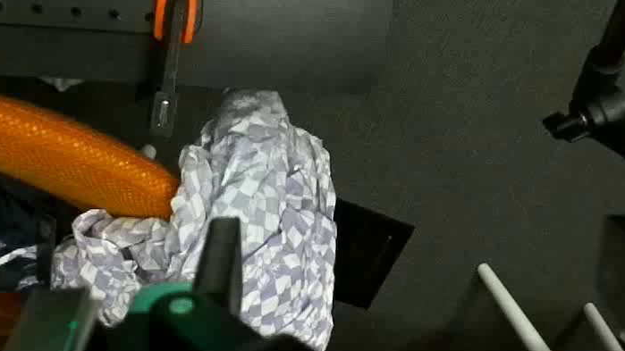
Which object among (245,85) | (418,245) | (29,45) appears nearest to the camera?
(29,45)

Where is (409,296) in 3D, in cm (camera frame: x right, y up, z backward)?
(22.8, -28.6, -155.6)

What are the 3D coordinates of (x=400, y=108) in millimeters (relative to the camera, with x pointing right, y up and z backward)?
(180, 139, -1354)

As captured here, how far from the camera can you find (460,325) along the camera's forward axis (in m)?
1.629

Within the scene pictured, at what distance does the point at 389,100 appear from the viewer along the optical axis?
1341 mm

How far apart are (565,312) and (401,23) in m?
0.906

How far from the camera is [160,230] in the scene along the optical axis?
0.498 meters

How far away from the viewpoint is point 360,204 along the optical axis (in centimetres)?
141.9

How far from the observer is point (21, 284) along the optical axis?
794 millimetres

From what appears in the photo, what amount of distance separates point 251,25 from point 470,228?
112.9 cm

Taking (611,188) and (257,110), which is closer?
(257,110)

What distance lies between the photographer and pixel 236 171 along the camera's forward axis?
1.625 feet

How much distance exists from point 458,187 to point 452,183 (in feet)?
0.059

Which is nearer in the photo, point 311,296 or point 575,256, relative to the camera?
point 311,296

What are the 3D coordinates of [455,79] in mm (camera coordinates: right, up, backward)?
(295, 200, -1355)

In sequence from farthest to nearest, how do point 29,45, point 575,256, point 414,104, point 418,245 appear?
point 575,256
point 418,245
point 414,104
point 29,45

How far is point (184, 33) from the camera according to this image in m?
0.464

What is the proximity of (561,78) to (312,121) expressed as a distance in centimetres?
55.4

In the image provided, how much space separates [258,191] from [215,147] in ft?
0.158

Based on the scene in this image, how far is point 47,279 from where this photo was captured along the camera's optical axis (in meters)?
0.781

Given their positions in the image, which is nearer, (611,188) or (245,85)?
(245,85)

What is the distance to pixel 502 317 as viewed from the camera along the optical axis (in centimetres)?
164.9

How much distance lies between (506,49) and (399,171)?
1.103 feet
